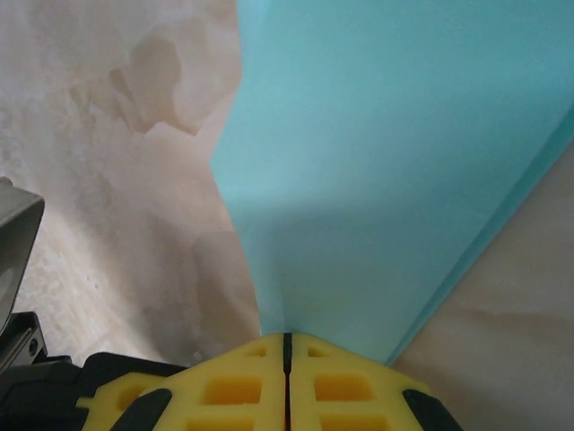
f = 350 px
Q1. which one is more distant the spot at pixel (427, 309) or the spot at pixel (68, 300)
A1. Between the spot at pixel (68, 300) and the spot at pixel (427, 309), the one that lies farther from the camera is the spot at pixel (68, 300).

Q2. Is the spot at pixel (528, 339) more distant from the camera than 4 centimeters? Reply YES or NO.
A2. YES

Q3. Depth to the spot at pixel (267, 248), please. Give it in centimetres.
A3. The distance between the lens and the spot at pixel (267, 248) is 8.7 centimeters.

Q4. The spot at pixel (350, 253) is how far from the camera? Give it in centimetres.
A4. From the viewpoint of this photo, the spot at pixel (350, 253) is 7.2 centimeters away.

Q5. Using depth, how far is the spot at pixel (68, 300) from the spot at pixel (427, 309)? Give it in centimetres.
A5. Between the spot at pixel (68, 300) and the spot at pixel (427, 309), the distance is 24.5 centimeters.

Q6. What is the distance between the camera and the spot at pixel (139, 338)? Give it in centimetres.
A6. The picture puts the spot at pixel (139, 338) at a depth of 17.3 centimeters.

